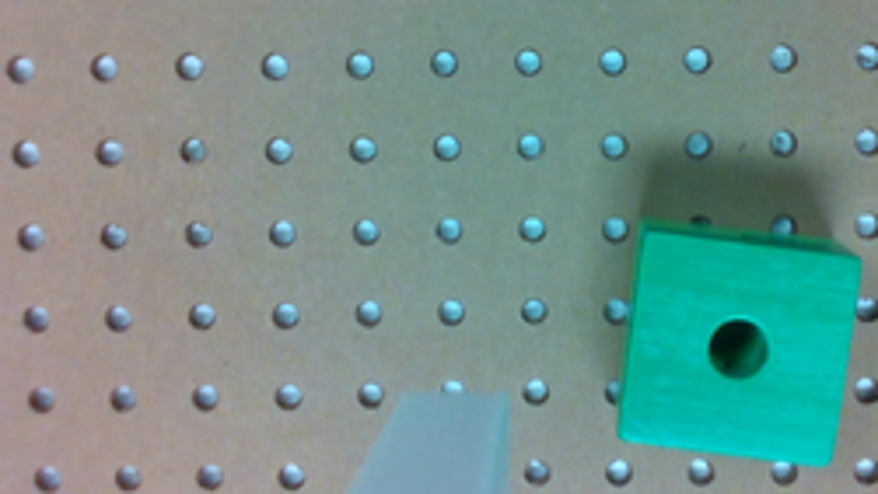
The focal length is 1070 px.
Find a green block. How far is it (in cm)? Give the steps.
Position in the image: (739, 317)
Edges: (631, 329), (846, 356)
Apparent size = sqrt((846 - 631)**2 + (356 - 329)**2) = 217 px
Physical size ~ 5.9 cm
Distance from the camera = focal length * physical size / apparent size = 1070 * 5.9 / 217 = 29.1 cm
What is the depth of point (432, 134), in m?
0.322
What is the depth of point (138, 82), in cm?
32.2
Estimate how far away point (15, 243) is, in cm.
32.8
